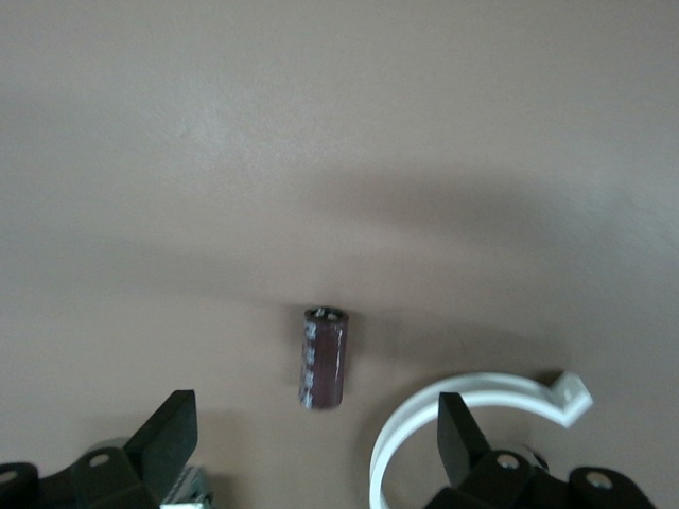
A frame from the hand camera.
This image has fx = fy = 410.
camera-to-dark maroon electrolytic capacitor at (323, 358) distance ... 10 inches.
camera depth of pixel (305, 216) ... 10 inches.
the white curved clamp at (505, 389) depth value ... 11 inches.
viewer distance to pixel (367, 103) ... 10 inches.
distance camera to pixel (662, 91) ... 9 inches.
